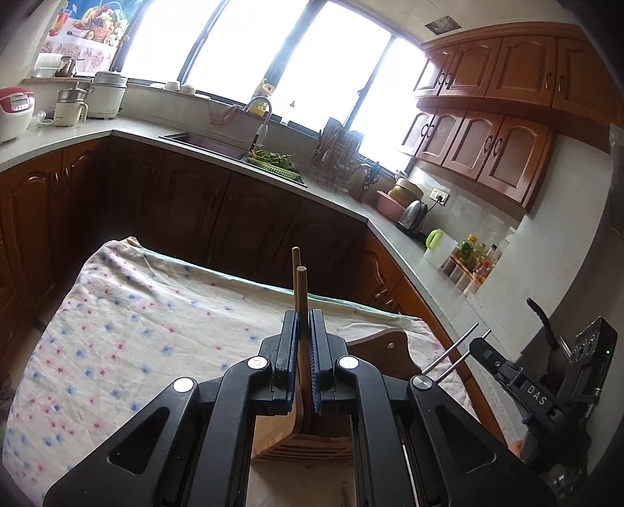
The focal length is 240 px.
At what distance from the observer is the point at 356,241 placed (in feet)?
4.132

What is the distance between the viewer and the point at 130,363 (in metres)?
0.212

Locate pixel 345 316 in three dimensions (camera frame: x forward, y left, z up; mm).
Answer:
(481, -94, -126)

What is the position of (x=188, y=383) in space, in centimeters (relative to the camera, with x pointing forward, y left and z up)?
(6.4, 3.6, -4.1)

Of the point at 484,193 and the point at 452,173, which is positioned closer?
the point at 484,193

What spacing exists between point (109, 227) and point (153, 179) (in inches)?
17.08

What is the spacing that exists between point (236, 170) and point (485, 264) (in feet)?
4.145

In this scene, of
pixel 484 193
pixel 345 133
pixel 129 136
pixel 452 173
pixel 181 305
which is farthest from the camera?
pixel 345 133

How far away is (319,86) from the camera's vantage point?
1.463m

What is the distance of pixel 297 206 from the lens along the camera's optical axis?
1150 millimetres

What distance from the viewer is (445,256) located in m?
1.019

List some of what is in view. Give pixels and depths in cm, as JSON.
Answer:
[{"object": "flowered cloth", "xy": [136, 323], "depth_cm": 26.0}]

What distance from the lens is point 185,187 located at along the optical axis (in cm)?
103.3

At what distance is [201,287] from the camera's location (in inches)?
15.02

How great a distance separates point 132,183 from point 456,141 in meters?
1.749

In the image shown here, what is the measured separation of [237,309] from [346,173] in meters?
1.293

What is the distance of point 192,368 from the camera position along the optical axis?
25.5 centimetres

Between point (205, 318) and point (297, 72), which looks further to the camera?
point (297, 72)
